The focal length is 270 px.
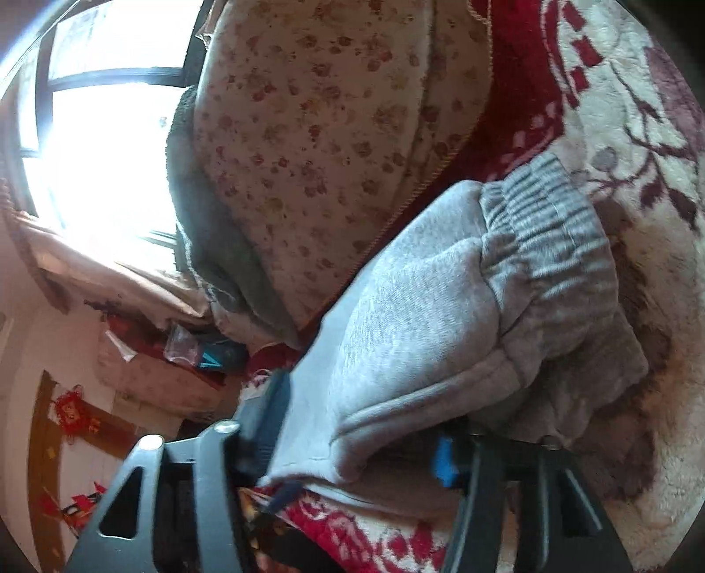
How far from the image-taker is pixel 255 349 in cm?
103.5

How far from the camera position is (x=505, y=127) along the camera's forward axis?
0.716ft

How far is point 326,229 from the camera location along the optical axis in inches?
19.29

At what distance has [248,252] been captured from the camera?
2.148ft

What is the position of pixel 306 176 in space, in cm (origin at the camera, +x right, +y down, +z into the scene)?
(-7.6, -22.7, 44.6)

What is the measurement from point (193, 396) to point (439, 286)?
6.398 feet

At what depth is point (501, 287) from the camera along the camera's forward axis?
0.077 metres

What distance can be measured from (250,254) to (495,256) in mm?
661

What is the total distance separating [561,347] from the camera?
0.243 ft

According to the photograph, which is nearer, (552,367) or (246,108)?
(552,367)

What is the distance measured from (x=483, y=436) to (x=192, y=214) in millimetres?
750

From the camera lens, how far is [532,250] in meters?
0.077

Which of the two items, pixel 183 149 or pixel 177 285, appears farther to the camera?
pixel 177 285

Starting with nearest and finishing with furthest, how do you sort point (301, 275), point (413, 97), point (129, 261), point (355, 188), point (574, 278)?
1. point (574, 278)
2. point (413, 97)
3. point (355, 188)
4. point (301, 275)
5. point (129, 261)

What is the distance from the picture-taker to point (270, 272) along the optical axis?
0.675 metres

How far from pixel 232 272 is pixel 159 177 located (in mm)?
986

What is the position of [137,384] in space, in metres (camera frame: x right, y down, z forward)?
(-1.532, 0.588, 1.450)

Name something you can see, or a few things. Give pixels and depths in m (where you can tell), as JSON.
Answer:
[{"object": "pants", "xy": [423, 326], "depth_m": 0.088}, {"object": "blanket", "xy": [626, 97]}, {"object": "bright window", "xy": [102, 132]}, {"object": "dark grey garment", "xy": [207, 247], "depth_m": 0.681}]
